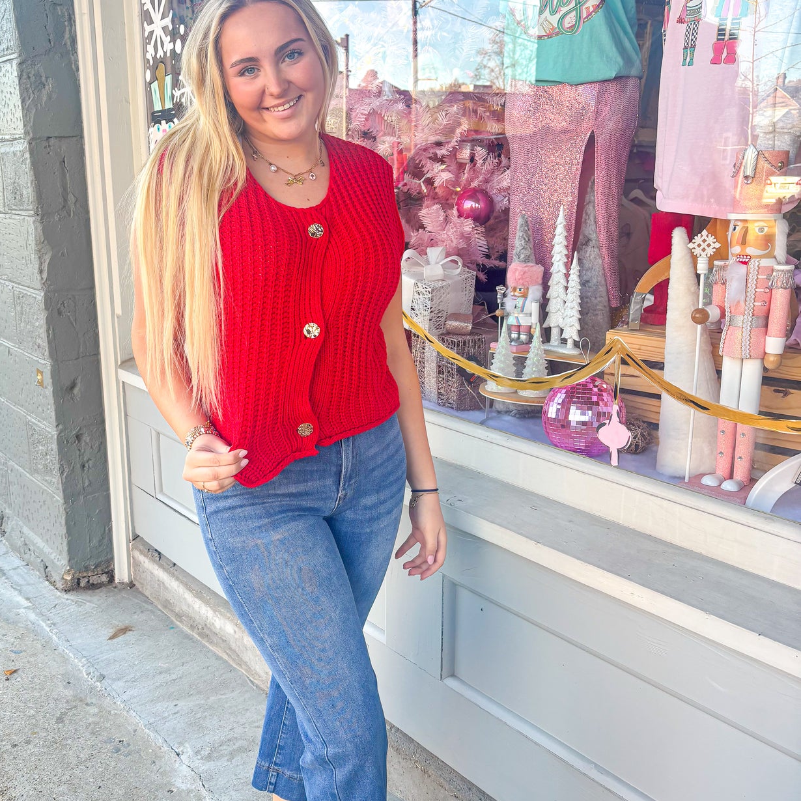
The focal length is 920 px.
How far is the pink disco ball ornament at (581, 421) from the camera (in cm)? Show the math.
Edges: (592, 376), (592, 457)
Physical span ≈ 17.0 cm
Apparent span = 457 - 376 = 81 px
Depth = focal length · physical span / apparent span = 920 · 17.0 / 81 = 193.1 cm
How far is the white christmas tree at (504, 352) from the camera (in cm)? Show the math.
Edges: (505, 318), (490, 371)
Physical span ≈ 12.8 cm
Apparent span = √((505 - 490)² + (371 - 318)²) = 55 px
Depth = focal length · physical span / apparent span = 920 · 12.8 / 55 = 214.1 cm
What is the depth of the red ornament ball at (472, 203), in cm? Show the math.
Edges: (455, 206), (495, 206)
Physical span ≈ 9.5 cm
Apparent span = 495 - 455 = 40 px
Depth = focal length · physical span / apparent span = 920 · 9.5 / 40 = 218.5 cm
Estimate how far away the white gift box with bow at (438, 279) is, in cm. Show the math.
Edges: (437, 246), (437, 331)
Physical span ≈ 21.3 cm
Apparent span = 331 - 246 = 85 px
Depth = focal length · physical span / apparent span = 920 · 21.3 / 85 = 230.5 cm
